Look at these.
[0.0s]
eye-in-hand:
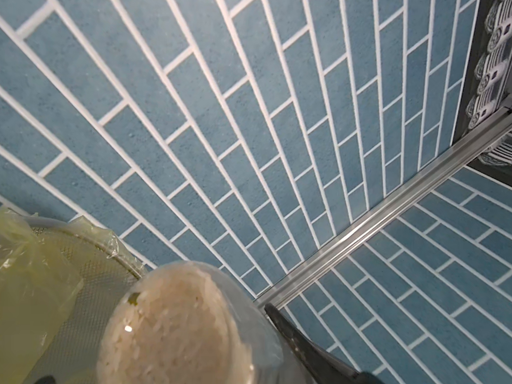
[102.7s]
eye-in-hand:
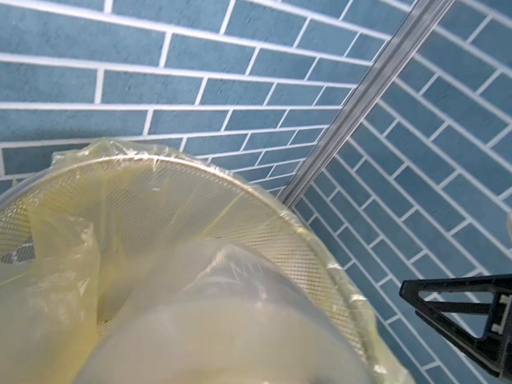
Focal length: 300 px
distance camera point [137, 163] 231 millimetres
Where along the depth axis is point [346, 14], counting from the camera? 439 millimetres
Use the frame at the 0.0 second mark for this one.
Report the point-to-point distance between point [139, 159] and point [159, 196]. 59 millimetres
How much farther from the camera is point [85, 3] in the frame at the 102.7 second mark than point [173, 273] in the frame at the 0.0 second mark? 132 millimetres
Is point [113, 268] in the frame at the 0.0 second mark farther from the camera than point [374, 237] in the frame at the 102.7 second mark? No
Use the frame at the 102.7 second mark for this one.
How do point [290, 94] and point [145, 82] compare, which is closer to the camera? Point [145, 82]
